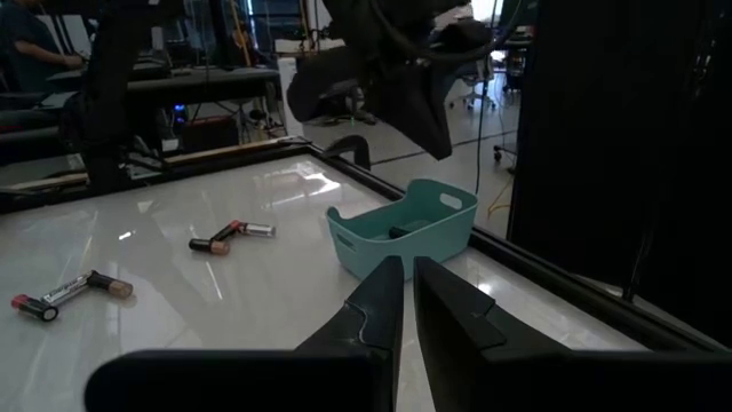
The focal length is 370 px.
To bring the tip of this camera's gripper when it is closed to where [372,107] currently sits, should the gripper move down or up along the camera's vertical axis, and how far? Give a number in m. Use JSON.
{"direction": "up", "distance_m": 0.103}

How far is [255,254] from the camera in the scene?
1.406 feet

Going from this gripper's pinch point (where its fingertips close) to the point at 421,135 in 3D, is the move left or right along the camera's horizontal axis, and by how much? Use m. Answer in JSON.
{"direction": "right", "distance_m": 0.032}

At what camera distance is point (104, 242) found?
1.544 ft

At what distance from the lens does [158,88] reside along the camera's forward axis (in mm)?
958

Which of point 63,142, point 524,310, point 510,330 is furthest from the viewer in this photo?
point 63,142

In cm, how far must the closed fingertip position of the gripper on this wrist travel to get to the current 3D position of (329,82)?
18.8

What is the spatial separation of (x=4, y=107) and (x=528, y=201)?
1885mm

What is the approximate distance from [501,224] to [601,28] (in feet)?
4.07

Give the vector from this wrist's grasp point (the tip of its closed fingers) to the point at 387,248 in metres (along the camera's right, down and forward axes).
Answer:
(0.006, 0.018, 0.233)

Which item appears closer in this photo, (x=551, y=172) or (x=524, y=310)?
(x=524, y=310)

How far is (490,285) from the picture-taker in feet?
1.17

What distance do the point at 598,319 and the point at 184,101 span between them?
3.483 ft

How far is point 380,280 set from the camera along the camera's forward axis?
86mm

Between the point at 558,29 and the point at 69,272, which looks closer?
the point at 69,272

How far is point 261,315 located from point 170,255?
0.573 ft

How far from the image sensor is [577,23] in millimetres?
1268

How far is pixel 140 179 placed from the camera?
64.8cm

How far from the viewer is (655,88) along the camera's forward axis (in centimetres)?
117.5

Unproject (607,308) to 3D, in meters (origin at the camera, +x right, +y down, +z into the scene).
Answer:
(0.197, 0.082, 0.303)

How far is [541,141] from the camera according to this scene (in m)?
1.48

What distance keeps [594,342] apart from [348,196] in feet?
1.23

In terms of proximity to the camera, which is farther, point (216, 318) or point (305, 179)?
point (305, 179)

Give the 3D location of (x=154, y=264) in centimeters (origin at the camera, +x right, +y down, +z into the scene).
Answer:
(-24.3, 6.3, 41.7)

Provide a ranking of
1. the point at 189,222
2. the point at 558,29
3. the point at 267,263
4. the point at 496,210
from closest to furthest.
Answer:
the point at 267,263, the point at 189,222, the point at 558,29, the point at 496,210

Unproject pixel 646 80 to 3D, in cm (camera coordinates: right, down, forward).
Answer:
(89.7, -41.5, 118.4)

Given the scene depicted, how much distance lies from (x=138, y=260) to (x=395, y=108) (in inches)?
13.58
